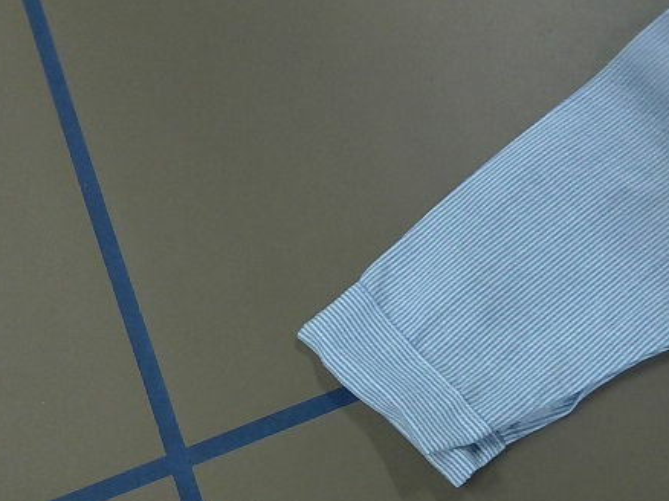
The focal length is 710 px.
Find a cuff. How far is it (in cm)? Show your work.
Position in the image: (355, 339)
Edge pixels: (327, 307), (475, 469)
Span in the image = √((475 − 327)² + (469 − 307)²) = 219 px
Actual span ≈ 11.1 cm
Distance from the camera = focal length × actual span / span in the image = 710 × 11.1 / 219 = 36.0 cm
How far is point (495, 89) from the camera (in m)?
0.414
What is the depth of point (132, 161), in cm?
39.8
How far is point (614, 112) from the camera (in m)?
0.406
